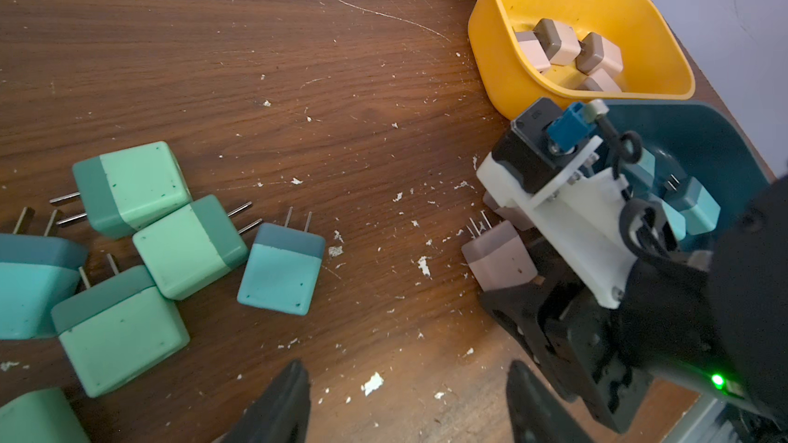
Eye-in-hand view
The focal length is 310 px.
I'm aiming for the teal box at pixel (283, 266): left or right from here?
Answer: left
I need to center on the teal plug at pixel (36, 418). Shift left or right?
Answer: left
How far forward of the tool tip is the teal plug at pixel (36, 418), along the tool axis in inches?
Answer: 0.7 inches
how far ahead of the gripper tips is the teal box at pixel (283, 266) along its axis
Give it in inches.
Answer: 3.4 inches
What is the up/down distance the TCP must travel in the tool frame to align with the teal plug at pixel (36, 418) in inches?
Answer: 2.2 inches down
